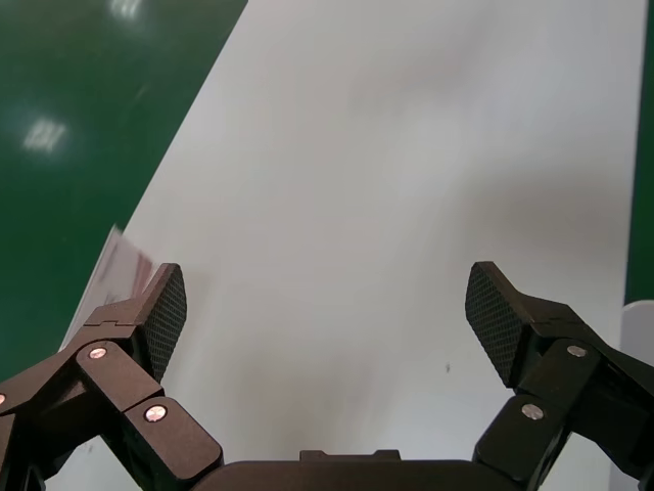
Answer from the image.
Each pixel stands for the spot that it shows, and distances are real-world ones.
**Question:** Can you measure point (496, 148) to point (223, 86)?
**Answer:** About 0.358 m apart.

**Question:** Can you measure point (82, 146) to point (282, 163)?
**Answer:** About 0.297 m apart.

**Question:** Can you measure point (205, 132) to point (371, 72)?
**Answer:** About 0.232 m apart.

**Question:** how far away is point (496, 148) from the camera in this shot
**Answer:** Roughly 0.555 m.

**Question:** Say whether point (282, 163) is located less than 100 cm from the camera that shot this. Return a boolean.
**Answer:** true

